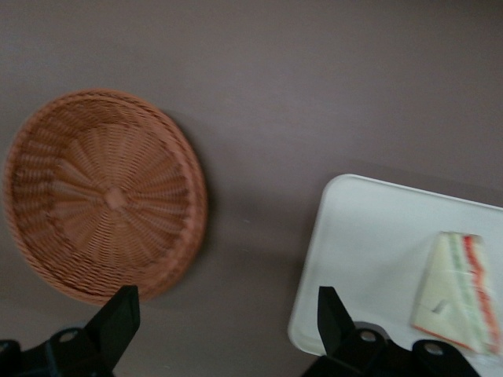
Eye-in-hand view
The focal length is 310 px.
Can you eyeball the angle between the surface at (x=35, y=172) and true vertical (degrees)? 35°.
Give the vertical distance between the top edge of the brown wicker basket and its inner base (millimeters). 47 millimeters.
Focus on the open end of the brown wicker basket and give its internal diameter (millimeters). 275 millimeters.
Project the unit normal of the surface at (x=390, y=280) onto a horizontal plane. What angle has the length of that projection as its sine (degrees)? 1°.
